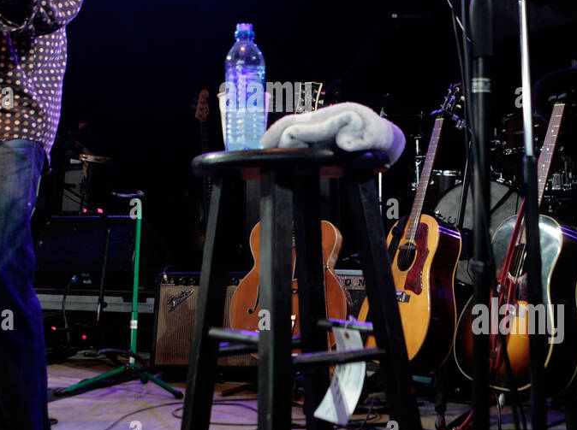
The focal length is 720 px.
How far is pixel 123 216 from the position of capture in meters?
5.70

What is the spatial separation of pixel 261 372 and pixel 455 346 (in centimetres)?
221

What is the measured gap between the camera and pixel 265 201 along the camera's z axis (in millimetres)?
1588

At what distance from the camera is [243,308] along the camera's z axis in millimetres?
4000

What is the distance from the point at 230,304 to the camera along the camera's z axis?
4126 millimetres

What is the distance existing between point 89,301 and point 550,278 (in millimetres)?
3277

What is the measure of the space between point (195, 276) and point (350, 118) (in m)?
3.06

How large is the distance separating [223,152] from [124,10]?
22.6 feet

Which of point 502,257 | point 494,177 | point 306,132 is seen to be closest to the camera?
point 306,132

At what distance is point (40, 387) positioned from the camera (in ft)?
6.13

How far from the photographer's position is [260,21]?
7609 millimetres

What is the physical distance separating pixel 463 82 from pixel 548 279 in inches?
56.3

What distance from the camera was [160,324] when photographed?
14.5 feet

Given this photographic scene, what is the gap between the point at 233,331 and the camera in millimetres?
1652

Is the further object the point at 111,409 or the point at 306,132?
the point at 111,409

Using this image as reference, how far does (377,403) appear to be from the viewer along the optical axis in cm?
393

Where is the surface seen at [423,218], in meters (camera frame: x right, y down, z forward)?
(0.69, 0.01, 3.77)

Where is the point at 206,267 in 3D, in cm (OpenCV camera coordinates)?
(-20, 12, 176)

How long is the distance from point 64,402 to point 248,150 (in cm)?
279

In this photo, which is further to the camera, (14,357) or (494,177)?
(494,177)

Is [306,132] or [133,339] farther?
[133,339]

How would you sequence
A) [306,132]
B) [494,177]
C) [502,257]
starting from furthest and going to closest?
[494,177] → [502,257] → [306,132]

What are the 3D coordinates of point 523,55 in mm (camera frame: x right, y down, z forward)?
(580, -394, 1777)
